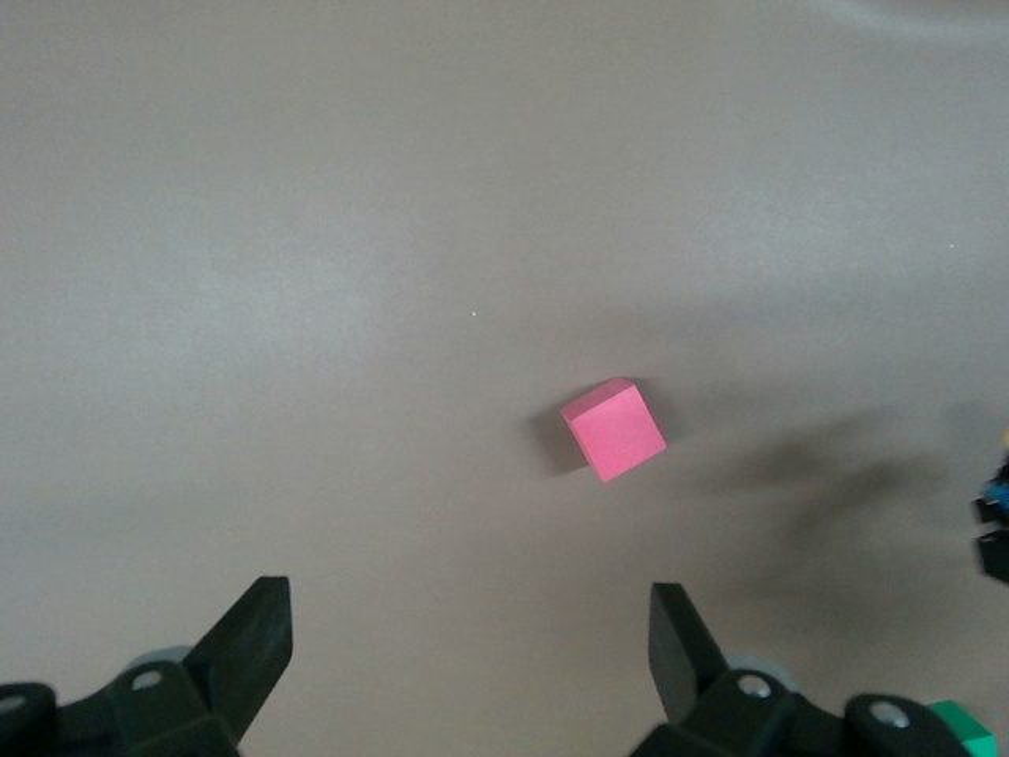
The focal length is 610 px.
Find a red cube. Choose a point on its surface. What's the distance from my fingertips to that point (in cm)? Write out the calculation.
Where the fingertips would meet: pixel (471, 616), depth ≈ 16.4 cm
Red cube: pixel (614, 431), depth ≈ 49.1 cm
Ahead = object depth − fingertip depth = 49.1 − 16.4 = 32.7 cm
Right of the fingertips ≈ 9.4 cm
Down from the fingertips ≈ -2.5 cm
Straight-line distance = √(ahead² + right² + down²) = √(32.7² + 9.4² + (-2.5)²) = 34.1 cm
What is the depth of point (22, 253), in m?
0.510
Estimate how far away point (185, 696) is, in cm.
10.0
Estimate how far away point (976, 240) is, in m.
0.545
